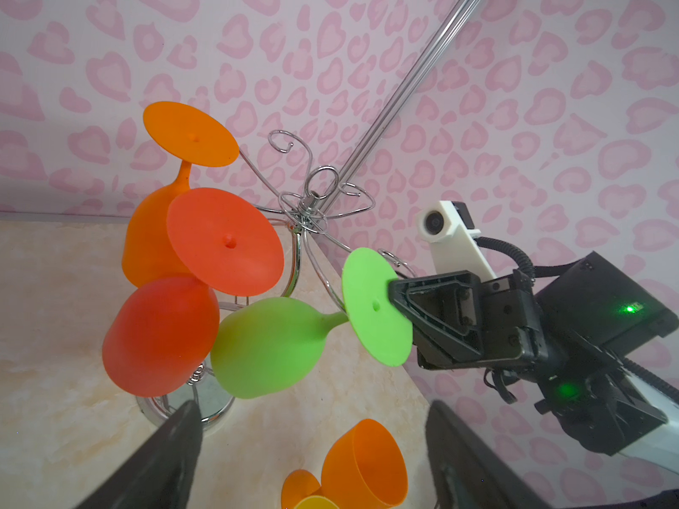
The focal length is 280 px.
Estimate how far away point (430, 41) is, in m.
0.726
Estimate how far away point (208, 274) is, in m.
0.154
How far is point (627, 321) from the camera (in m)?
0.219
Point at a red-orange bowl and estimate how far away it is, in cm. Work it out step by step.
Location: (161, 335)
Edges: (121, 308), (201, 362)
Apparent size = √((201 − 121)² + (362 − 308)²) = 97 px
Physical size ≈ 7.0 cm
Distance from the camera = focal length × physical size ÷ apparent size = 280 × 7.0 ÷ 97 = 20.2 cm
